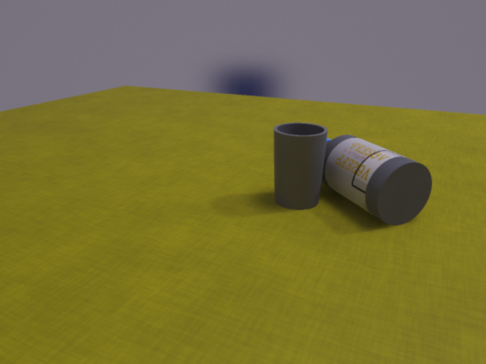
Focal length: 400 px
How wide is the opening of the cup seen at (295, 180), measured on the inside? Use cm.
about 4 centimetres

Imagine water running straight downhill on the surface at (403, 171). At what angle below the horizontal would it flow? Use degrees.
about 90 degrees

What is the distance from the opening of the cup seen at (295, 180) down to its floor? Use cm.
about 7 centimetres

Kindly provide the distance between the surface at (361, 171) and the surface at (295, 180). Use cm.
about 5 centimetres

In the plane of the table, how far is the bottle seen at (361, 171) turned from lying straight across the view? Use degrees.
about 68 degrees

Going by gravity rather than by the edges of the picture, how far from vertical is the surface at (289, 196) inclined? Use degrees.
about 3 degrees

